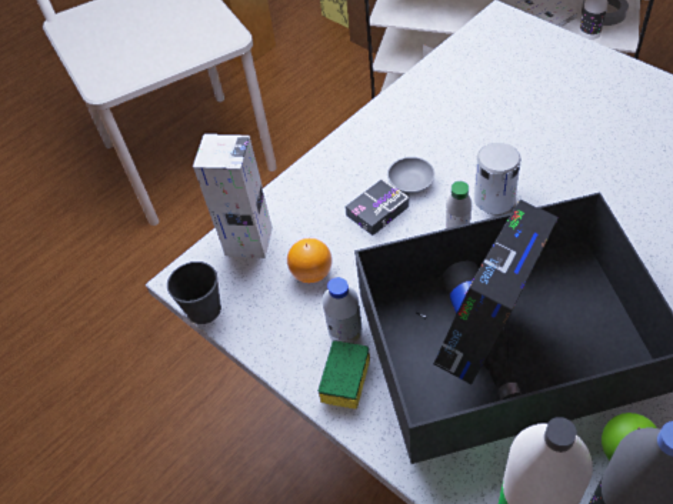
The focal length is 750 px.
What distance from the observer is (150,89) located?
1847 millimetres

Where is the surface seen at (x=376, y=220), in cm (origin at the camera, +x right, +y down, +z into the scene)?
(6.9, -5.4, 128.0)

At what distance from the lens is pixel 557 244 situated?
4.042ft

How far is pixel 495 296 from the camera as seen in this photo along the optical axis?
35.47 inches

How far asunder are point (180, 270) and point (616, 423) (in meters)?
0.69

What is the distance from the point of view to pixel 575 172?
1.34 m

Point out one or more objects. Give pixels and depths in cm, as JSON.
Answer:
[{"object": "sponge", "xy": [343, 374], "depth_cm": 109.2}, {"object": "bowl", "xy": [410, 174], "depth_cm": 137.0}, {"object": "bottle", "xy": [540, 490], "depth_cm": 75.4}, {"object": "box", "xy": [235, 194], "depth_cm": 116.4}]

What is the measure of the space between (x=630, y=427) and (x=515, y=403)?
0.524 feet

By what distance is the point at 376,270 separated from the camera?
1173mm

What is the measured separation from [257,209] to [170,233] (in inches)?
38.62

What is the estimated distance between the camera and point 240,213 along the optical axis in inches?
47.18

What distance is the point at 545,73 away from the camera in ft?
4.97

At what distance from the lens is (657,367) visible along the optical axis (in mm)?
980

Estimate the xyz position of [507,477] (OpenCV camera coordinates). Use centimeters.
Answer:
(18.8, 24.7, 80.5)
